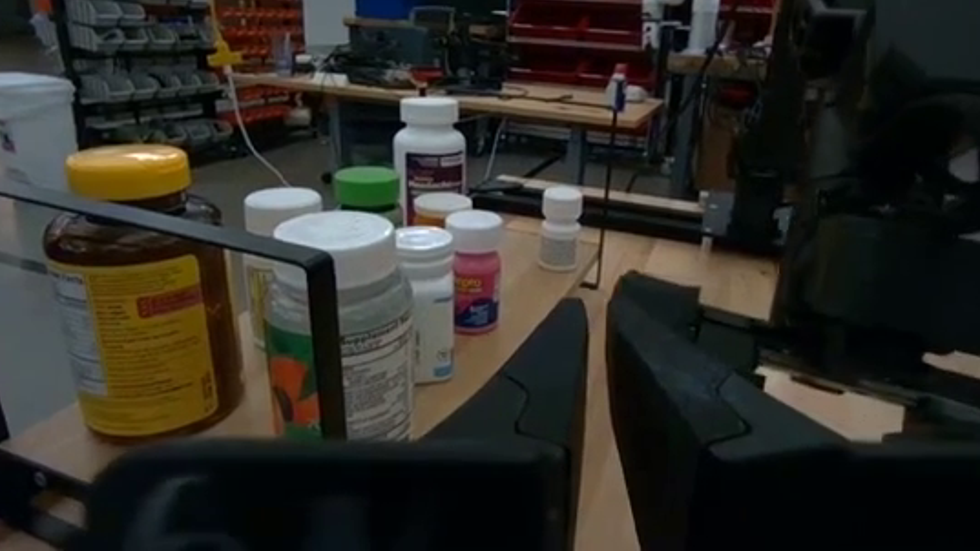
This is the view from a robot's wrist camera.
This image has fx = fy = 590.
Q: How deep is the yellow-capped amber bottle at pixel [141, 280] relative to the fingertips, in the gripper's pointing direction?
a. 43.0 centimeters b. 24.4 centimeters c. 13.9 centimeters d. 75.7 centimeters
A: c
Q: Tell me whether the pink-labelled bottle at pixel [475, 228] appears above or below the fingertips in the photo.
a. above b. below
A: a
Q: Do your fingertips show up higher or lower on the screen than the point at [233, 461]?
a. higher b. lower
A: a
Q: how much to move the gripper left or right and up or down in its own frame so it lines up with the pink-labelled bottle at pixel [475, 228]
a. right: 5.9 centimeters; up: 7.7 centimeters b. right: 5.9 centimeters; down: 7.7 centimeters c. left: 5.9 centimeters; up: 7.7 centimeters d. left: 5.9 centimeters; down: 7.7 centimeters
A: d
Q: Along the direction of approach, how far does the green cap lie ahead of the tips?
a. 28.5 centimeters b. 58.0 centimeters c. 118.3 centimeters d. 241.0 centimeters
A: a
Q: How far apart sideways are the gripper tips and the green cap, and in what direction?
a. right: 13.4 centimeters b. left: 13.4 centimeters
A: b
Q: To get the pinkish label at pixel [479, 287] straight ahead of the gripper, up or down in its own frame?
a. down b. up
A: a
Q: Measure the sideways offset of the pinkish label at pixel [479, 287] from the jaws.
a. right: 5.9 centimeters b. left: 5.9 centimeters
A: b
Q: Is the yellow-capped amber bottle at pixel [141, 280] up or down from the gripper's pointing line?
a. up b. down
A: b
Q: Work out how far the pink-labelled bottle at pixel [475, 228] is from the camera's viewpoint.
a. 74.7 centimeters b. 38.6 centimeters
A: b
